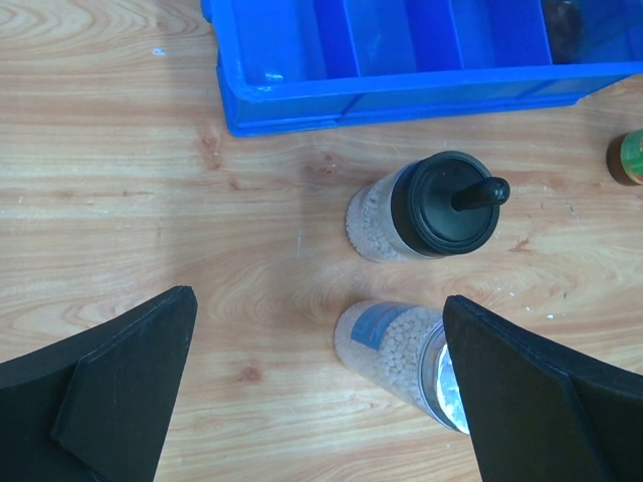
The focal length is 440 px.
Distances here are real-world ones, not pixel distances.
1. Please estimate how far pixel <496, 308> lies from pixel <374, 265>.
0.122 m.
2. I'm checking: pixel <496, 308> further than 0.6 m from the camera? True or false?
False.
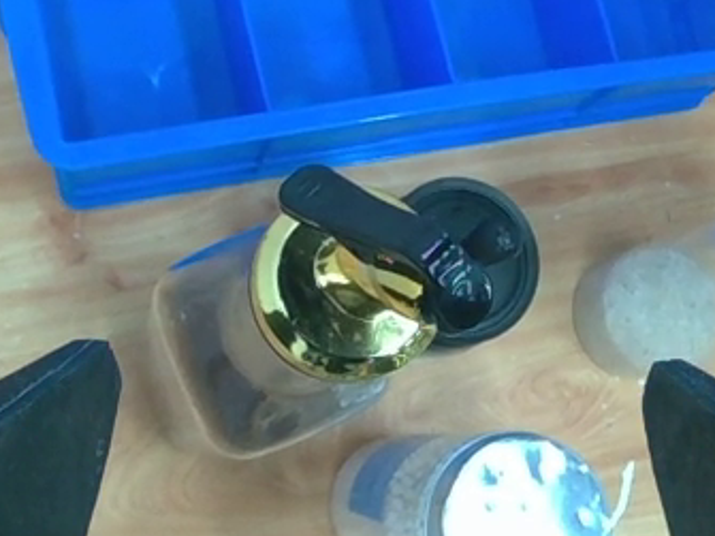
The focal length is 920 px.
3. Please estimate how far pixel <52, 176> lies from pixel <453, 393>.
0.208 m.
4. I'm checking: pixel <453, 393> further than 0.7 m from the camera? True or false?
False.
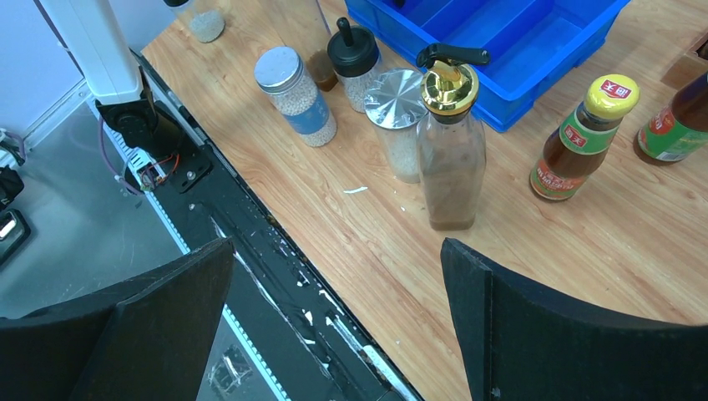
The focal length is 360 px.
5. Please estimate how far pixel <317, 44> lies from pixel <361, 286>.
0.327 m.
6. I'm checking: pixel <507, 155> further than 1 m from the camera? True or false?
False.
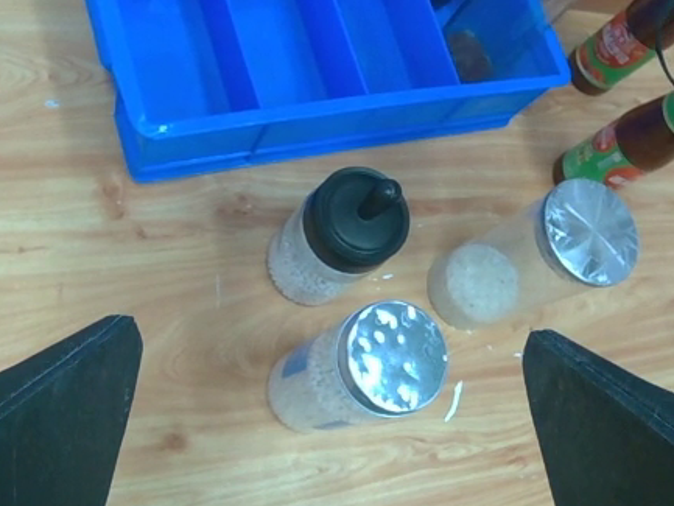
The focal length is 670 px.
7. Please estimate how far pixel <49, 8> lies from pixel <315, 231>.
0.272 m.
8. I'm checking: pixel <503, 277> further than 0.7 m from the camera? True or false?
False.
